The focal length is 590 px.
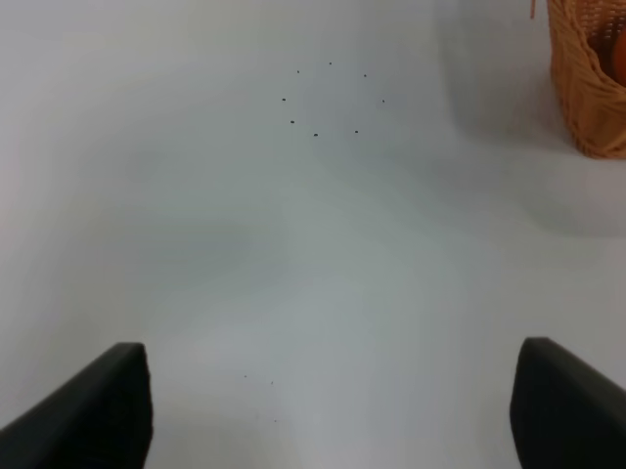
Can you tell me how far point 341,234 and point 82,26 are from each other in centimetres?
32.2

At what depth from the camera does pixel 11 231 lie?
429 millimetres

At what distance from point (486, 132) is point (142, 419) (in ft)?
1.413

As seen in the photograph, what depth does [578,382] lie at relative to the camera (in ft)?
0.327

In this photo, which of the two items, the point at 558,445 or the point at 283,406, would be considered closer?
the point at 558,445

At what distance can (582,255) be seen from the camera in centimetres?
43.0

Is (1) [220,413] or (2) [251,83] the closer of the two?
(1) [220,413]

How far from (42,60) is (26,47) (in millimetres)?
24

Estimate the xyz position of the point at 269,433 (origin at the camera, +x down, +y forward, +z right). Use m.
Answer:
(0.117, 0.357, -0.029)

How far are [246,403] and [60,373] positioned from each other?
0.119 m

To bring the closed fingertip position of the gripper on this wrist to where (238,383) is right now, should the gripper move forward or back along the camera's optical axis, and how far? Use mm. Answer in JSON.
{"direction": "forward", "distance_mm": 249}

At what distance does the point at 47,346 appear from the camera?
383mm

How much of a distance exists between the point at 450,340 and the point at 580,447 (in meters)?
0.300

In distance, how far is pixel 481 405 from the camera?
1.212ft

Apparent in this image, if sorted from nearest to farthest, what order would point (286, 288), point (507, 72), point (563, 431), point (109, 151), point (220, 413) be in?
point (563, 431) → point (220, 413) → point (286, 288) → point (109, 151) → point (507, 72)

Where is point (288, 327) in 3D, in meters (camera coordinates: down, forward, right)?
(0.060, 0.394, -0.020)

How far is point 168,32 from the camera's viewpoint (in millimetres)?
547

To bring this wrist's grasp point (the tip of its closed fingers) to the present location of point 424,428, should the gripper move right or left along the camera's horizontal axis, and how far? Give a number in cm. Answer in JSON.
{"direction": "right", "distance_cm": 6.1}

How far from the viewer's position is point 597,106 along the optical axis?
1.413ft

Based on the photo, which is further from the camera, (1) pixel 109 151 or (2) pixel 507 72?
(2) pixel 507 72

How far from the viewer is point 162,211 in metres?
0.441

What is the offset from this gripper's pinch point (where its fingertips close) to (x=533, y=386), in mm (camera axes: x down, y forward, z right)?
(-2, -10, 38)

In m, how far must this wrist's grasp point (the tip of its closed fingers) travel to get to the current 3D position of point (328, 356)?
0.264

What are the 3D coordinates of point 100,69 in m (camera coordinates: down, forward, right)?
(-0.146, 0.519, -0.189)

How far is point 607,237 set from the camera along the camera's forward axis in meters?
0.439

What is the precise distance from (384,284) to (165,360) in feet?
0.506

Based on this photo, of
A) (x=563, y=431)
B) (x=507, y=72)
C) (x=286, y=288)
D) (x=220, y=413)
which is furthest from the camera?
(x=507, y=72)
